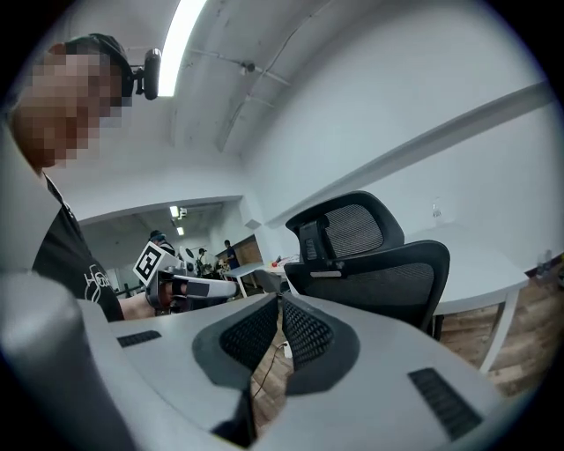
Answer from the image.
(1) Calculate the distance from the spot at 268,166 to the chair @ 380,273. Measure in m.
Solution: 2.04 meters
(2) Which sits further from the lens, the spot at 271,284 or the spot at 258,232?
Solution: the spot at 258,232
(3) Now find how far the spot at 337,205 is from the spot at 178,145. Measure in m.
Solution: 2.80 meters
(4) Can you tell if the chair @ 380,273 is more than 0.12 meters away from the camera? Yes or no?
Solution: yes
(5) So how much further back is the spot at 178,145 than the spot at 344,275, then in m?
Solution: 1.49 meters
